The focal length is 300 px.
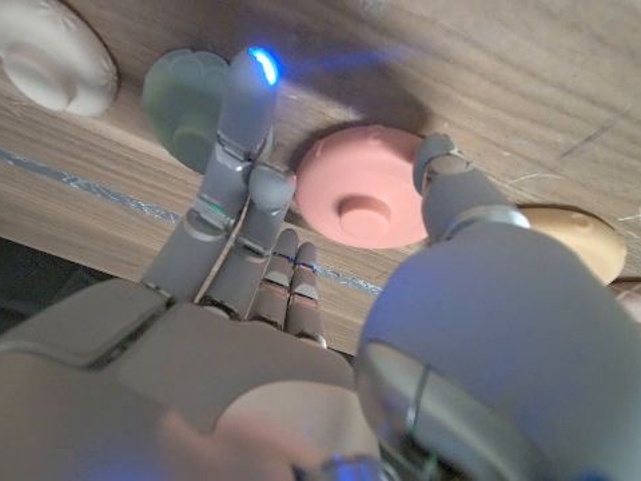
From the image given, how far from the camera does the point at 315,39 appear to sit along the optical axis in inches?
4.47

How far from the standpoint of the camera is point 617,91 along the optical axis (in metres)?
0.116

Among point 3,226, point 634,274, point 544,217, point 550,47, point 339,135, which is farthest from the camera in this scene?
point 3,226

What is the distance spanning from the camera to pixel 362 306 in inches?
12.89

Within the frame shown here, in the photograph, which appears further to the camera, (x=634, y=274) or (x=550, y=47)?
(x=634, y=274)

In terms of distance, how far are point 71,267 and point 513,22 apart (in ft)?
1.867

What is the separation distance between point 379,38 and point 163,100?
9.0 centimetres

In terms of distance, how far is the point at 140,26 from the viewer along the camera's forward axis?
4.60 inches

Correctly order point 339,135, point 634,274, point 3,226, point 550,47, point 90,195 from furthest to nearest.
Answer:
point 3,226, point 90,195, point 634,274, point 339,135, point 550,47

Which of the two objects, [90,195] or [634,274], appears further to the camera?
[90,195]

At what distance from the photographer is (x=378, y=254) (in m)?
0.232

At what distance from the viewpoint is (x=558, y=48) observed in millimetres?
107

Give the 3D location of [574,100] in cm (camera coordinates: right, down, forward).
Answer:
(9.1, -4.6, 12.0)

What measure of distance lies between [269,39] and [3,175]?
0.945ft

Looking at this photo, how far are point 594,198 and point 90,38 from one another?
0.776 ft

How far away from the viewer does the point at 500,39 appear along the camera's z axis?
0.107 metres

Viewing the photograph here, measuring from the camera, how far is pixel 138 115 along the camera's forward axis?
0.155m

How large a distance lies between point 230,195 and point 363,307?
257 millimetres

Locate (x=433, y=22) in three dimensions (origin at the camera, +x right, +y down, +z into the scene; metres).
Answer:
(0.036, -0.066, 0.105)

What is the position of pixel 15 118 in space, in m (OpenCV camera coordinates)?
(-0.198, -0.073, 0.172)

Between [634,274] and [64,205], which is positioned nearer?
[634,274]

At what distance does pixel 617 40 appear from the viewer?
10.4 centimetres

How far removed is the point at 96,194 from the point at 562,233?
31.7 cm
